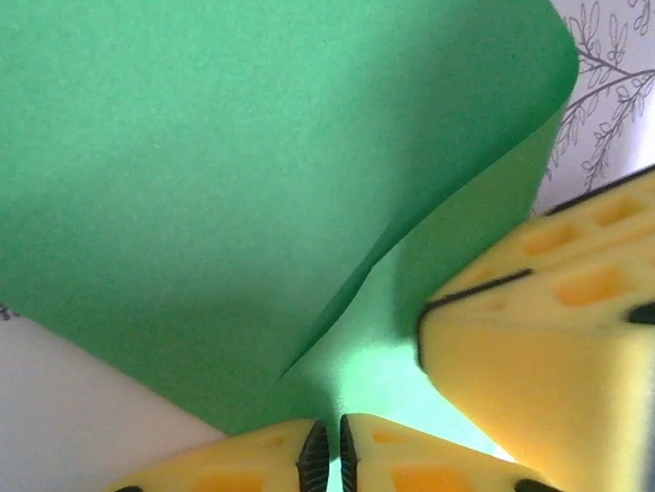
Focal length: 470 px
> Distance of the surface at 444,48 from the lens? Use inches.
roughly 3.4 inches
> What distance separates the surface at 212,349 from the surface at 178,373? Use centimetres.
roughly 0.6 centimetres
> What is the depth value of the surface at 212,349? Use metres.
roughly 0.073 metres
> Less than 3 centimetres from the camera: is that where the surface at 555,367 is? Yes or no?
no
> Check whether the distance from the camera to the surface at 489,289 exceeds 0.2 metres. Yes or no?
no
